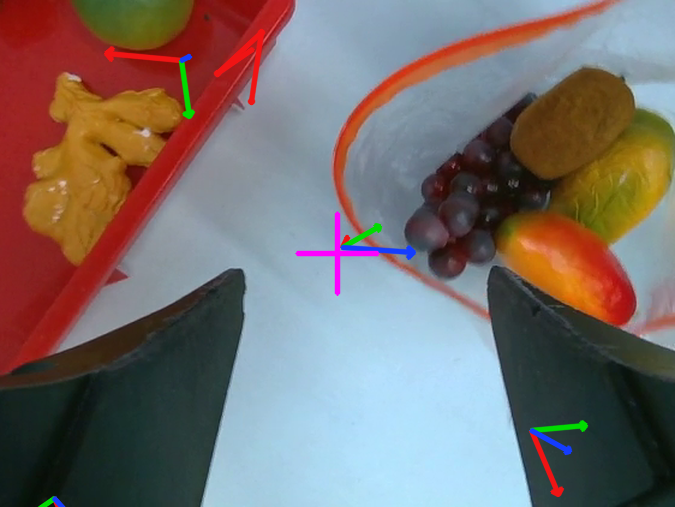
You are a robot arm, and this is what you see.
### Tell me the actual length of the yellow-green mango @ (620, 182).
Tip to tip, the yellow-green mango @ (620, 182) measures about 7cm.

